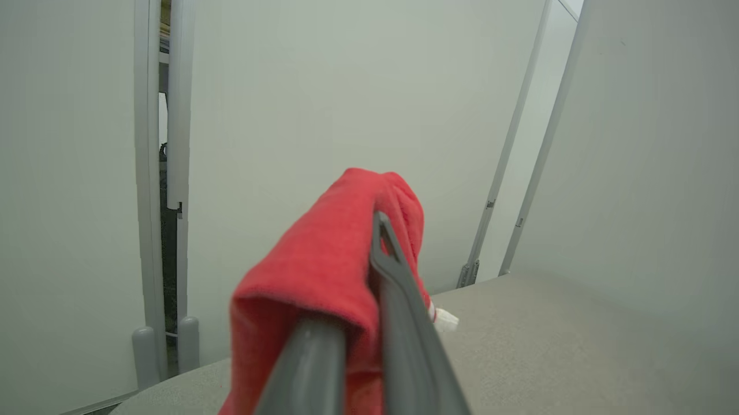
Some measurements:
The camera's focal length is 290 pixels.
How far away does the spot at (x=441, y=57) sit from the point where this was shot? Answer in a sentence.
The camera is 73.3 cm from the spot at (x=441, y=57).
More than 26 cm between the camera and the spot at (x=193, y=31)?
yes
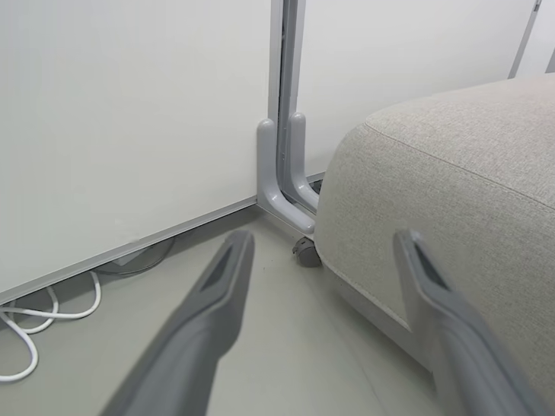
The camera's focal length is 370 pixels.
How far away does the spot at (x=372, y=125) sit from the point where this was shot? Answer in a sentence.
The camera is 47.8 cm from the spot at (x=372, y=125).
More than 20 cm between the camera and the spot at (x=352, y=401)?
yes
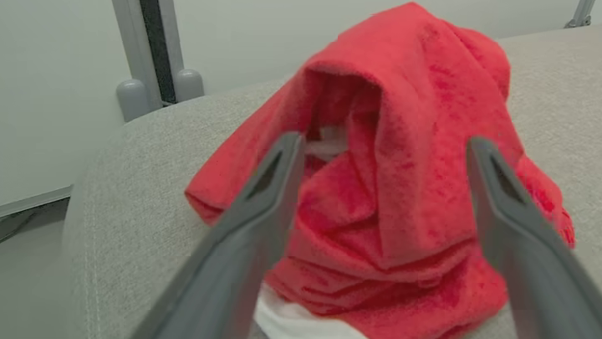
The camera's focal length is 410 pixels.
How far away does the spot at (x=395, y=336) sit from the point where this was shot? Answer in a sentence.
The camera is 16.6 cm from the spot at (x=395, y=336).
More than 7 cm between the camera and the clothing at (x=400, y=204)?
yes
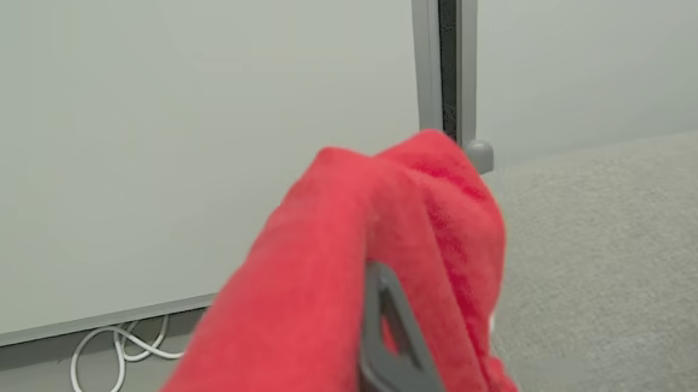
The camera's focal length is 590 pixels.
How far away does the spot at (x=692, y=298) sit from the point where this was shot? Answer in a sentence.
The camera is 29.9 cm from the spot at (x=692, y=298).
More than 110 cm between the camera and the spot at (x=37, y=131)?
no
